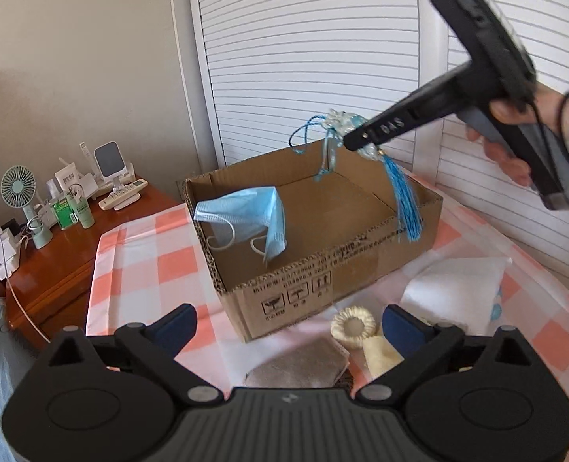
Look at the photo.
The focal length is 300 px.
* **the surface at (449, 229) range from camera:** 36.5 centimetres.
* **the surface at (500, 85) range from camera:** 12.0 centimetres.
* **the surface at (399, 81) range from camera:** 48.1 centimetres.
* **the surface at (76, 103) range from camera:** 66.4 centimetres.
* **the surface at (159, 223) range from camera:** 45.7 centimetres.
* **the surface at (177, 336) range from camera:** 11.2 centimetres.
